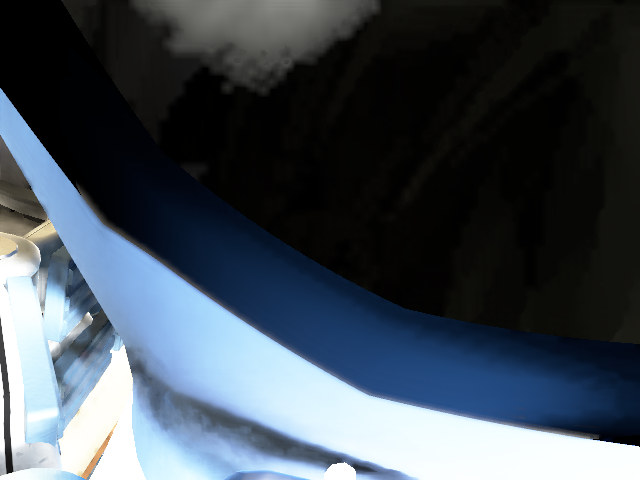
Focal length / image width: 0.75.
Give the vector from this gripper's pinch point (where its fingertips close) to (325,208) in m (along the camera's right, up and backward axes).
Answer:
(0.006, 0.031, -0.055)

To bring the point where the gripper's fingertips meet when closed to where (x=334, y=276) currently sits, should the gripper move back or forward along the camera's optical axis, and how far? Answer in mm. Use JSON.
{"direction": "back", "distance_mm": 128}

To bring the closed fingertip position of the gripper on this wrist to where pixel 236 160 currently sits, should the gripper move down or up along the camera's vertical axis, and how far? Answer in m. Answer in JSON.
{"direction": "up", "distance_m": 0.044}

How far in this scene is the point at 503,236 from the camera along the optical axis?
5.28 inches

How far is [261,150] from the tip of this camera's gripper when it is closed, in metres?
0.053

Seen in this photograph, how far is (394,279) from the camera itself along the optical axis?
19.2 cm

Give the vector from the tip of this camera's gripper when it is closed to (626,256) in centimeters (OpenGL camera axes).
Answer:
(5.7, 1.5, 6.4)

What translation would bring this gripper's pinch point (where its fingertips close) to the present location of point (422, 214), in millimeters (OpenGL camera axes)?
(41, 27, -27)

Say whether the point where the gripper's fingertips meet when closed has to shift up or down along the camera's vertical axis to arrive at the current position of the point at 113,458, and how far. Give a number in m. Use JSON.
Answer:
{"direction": "down", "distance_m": 0.051}

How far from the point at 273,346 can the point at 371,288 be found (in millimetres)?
194

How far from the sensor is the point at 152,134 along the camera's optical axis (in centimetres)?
9.9

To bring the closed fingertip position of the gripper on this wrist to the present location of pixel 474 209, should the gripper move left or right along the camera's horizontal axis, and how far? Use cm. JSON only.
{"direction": "right", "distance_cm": 5.2}

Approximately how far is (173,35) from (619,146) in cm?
9.4

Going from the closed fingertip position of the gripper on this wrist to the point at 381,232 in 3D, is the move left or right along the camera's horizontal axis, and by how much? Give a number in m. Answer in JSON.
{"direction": "right", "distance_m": 0.029}

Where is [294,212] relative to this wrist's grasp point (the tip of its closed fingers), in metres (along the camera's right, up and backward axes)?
(-0.007, 0.030, -0.057)

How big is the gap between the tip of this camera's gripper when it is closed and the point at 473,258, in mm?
52

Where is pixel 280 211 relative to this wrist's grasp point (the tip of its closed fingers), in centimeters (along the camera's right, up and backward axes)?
(-1.2, 3.0, -5.3)

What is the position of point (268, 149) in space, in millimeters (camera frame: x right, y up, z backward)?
(-18, 31, -167)

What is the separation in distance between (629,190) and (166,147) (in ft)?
0.318

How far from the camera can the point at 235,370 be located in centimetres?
2.8
